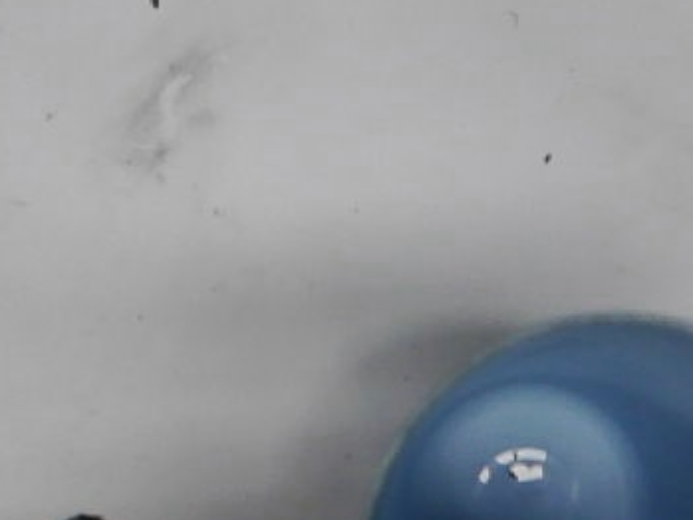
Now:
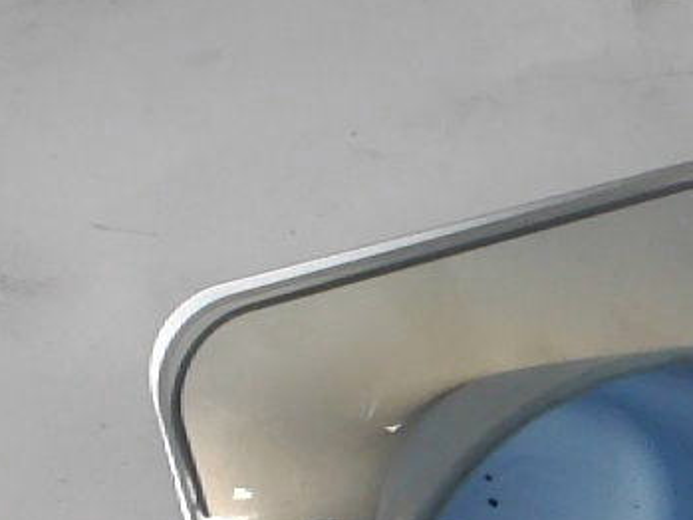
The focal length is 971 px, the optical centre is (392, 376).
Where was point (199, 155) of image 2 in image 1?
out of view
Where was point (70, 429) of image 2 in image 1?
out of view
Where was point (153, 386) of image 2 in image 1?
out of view
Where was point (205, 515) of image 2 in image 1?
out of view
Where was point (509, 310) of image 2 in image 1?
out of view
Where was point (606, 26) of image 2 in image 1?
out of view
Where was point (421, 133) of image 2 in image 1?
out of view
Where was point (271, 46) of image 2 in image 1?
out of view
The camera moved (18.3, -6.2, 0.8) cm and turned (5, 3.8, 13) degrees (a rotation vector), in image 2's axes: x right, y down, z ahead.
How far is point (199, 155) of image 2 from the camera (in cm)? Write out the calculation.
In image 1: out of view, so can't triangulate
Estimated depth ≈ 23.5 cm
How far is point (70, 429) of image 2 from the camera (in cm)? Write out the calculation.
In image 1: out of view, so can't triangulate
Estimated depth ≈ 22.6 cm
